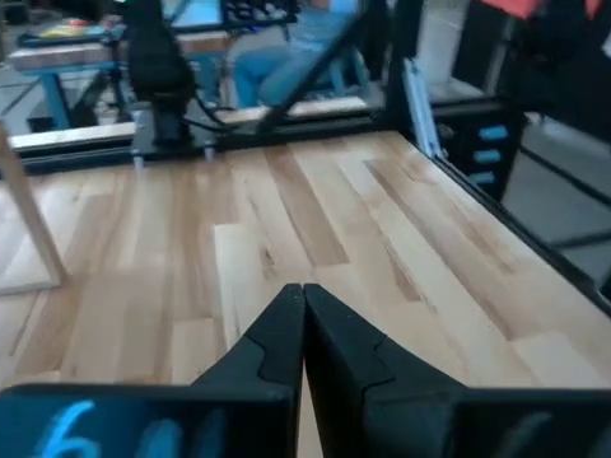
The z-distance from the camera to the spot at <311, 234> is 462mm.
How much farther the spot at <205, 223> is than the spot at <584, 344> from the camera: 143mm.
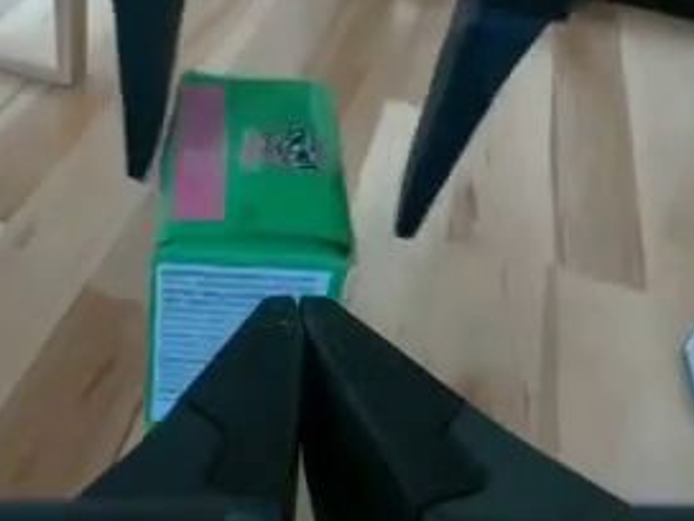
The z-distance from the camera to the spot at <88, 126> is 389mm.
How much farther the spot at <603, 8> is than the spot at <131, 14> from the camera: 412mm.
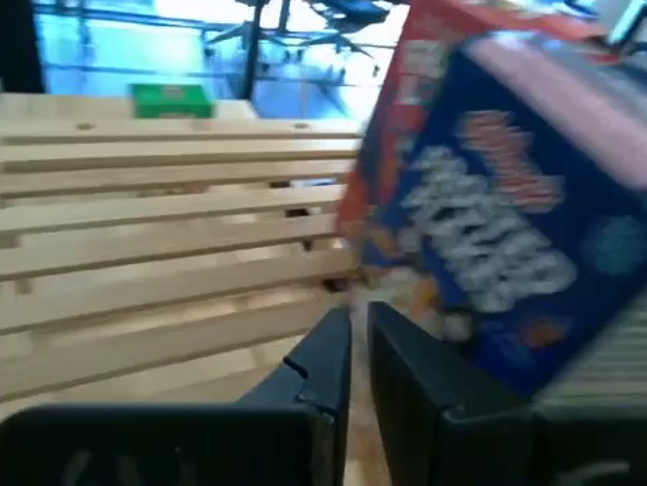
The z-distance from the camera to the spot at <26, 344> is 158mm.
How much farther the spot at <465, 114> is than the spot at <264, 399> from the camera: 71mm.
